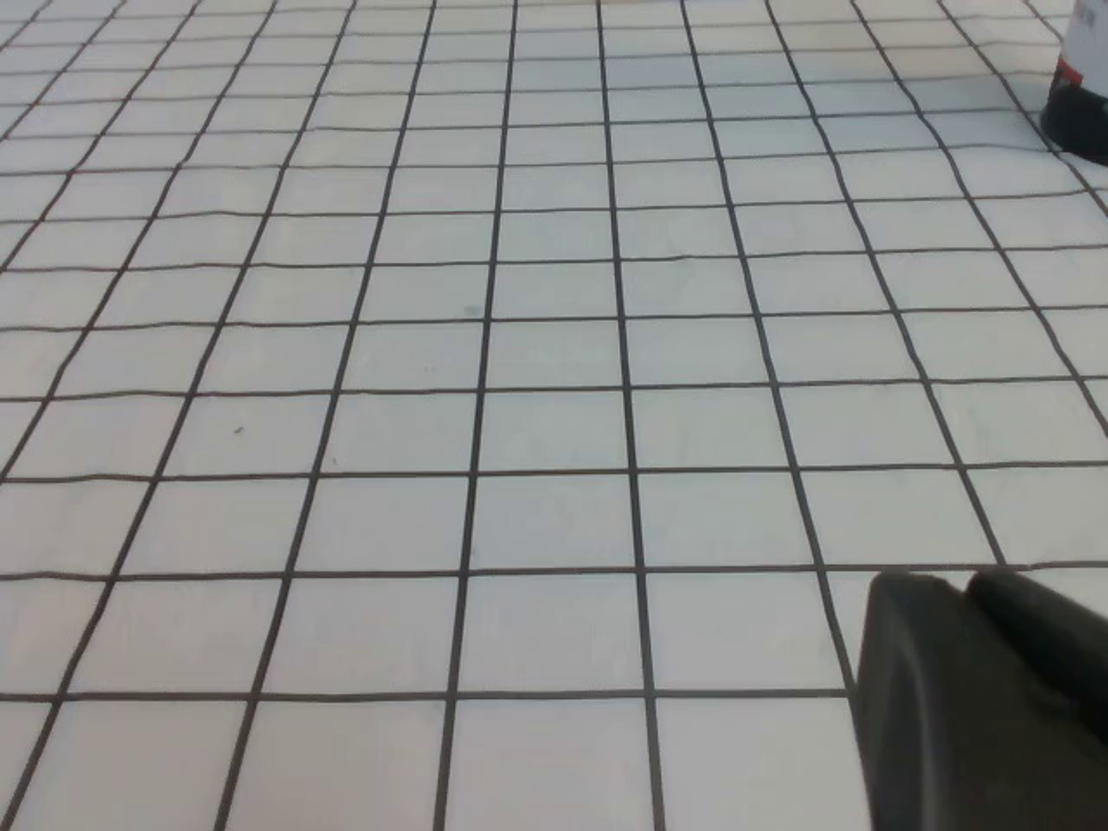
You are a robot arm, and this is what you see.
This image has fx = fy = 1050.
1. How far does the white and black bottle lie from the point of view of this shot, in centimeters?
44.8 cm
